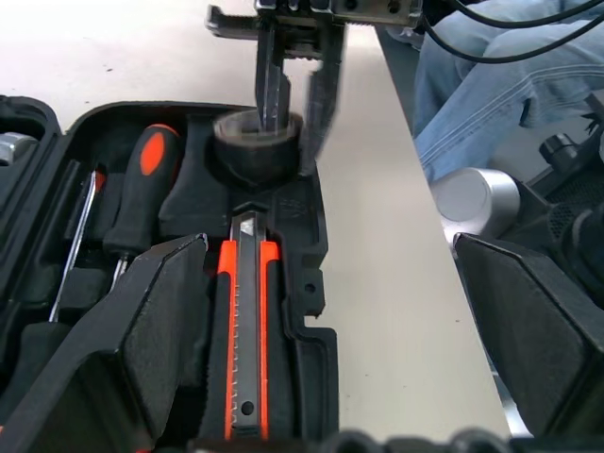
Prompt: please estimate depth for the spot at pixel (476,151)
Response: The spot at pixel (476,151) appears at a camera distance of 89.5 cm.

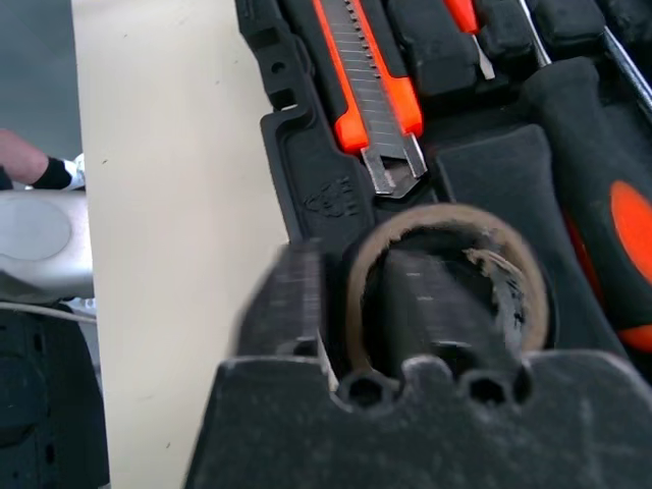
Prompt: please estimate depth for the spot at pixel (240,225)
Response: The spot at pixel (240,225) appears at a camera distance of 15.7 cm.

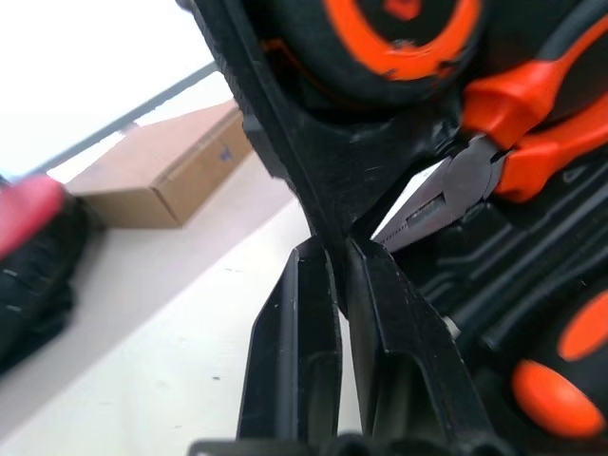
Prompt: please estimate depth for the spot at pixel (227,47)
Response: The spot at pixel (227,47) appears at a camera distance of 6.7 cm.

